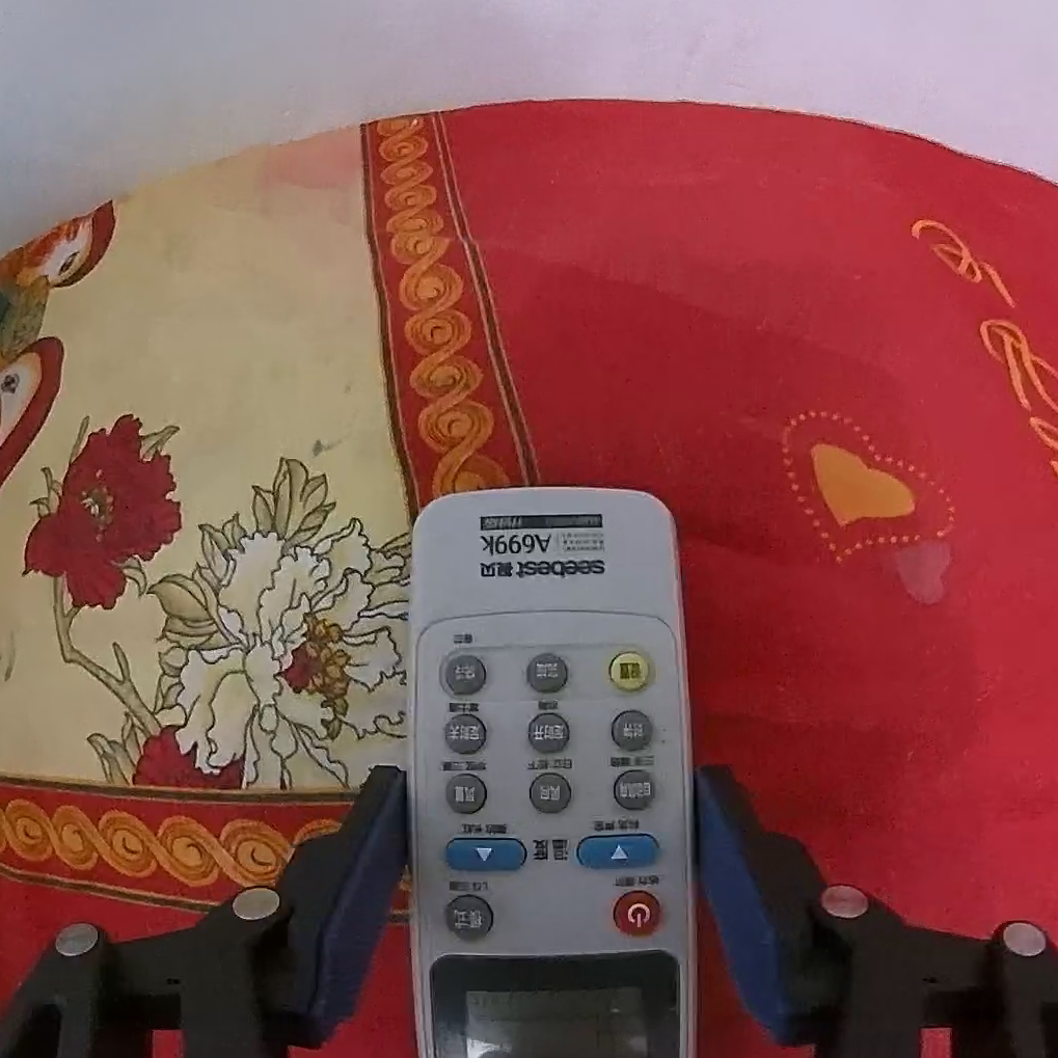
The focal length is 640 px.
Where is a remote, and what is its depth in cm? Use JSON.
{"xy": [550, 740], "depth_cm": 11.1}
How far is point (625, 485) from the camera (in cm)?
14.0
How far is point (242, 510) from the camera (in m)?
0.140
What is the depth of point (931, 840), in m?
0.119
